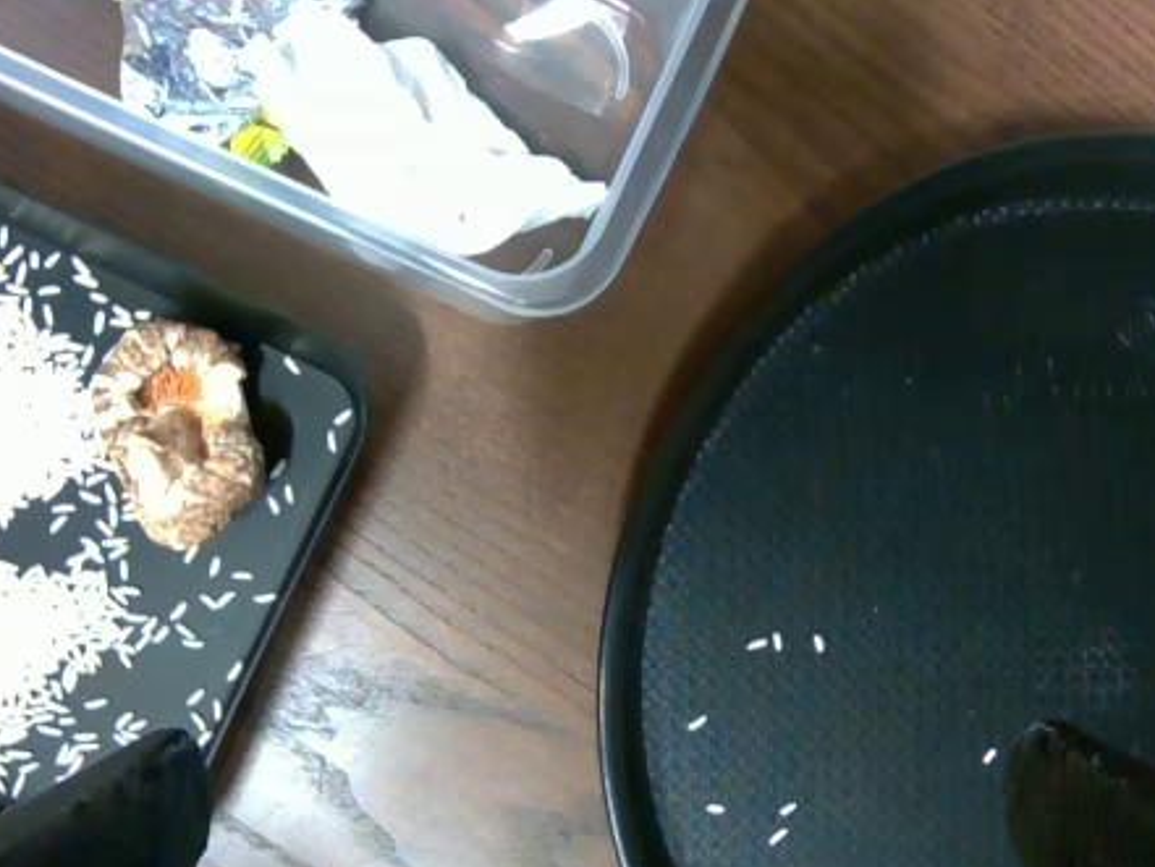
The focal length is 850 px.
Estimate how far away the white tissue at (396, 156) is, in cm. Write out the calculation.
Actual size ≈ 5.1 cm
Opposite edges: (352, 211), (460, 80)
Size in pixels = √((460 − 352)² + (211 − 80)²) = 170 px
Distance = focal length × actual size / size in pixels = 850 × 5.1 / 170 = 25.5 cm
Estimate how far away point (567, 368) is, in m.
0.28
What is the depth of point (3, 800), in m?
0.25
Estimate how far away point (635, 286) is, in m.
0.28
